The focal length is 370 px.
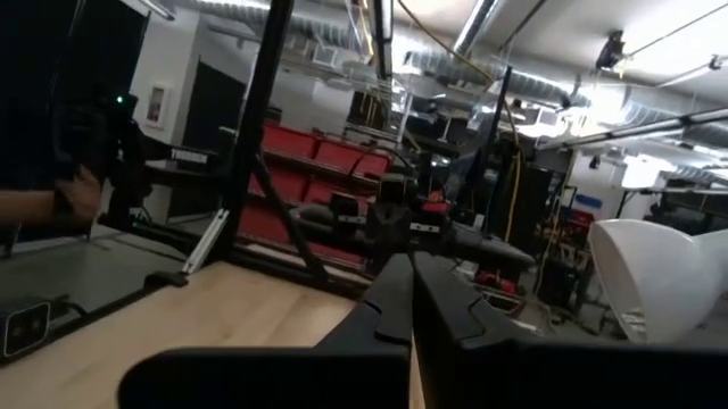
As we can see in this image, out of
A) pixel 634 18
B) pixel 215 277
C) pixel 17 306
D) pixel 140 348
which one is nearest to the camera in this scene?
pixel 17 306

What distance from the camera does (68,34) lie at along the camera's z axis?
2.178 m

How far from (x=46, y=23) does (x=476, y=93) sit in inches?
164.36

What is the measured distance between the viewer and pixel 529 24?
369.2 cm

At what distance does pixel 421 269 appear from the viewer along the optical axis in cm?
9.3

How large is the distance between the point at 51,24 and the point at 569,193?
5.483m

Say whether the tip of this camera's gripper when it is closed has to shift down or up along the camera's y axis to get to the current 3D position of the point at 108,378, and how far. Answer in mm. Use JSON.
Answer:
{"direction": "down", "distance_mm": 153}

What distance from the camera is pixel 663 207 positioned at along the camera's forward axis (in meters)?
4.457

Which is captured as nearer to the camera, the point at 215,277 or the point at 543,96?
the point at 215,277

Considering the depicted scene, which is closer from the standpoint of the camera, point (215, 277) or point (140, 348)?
point (140, 348)

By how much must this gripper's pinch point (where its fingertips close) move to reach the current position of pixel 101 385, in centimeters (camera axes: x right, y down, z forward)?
(-26.5, 15.4, 24.2)

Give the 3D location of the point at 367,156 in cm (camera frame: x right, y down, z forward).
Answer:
(0.3, -34.2, 257.3)

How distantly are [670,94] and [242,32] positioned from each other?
4898 mm

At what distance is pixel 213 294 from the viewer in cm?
61.2

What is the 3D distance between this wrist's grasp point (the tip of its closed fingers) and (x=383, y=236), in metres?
0.454

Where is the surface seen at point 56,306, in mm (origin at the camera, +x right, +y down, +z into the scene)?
(-338, 109, 398)

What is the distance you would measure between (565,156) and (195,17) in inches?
197.25

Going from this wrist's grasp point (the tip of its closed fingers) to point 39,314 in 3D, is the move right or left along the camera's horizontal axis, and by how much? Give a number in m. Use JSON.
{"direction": "left", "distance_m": 0.339}

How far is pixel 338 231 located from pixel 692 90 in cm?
484.5

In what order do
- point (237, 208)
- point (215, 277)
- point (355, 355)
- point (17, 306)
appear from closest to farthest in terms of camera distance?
point (355, 355) < point (17, 306) < point (215, 277) < point (237, 208)

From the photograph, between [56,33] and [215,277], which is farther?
[56,33]

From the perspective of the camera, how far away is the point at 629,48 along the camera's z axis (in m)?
3.589

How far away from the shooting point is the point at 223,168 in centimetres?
78.5

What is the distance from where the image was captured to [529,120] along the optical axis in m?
4.946

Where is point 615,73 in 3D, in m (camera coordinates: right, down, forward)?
(2.662, -1.420, 3.937)

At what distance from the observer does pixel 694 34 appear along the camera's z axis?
126.14 inches

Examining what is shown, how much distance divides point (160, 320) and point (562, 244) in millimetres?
4842
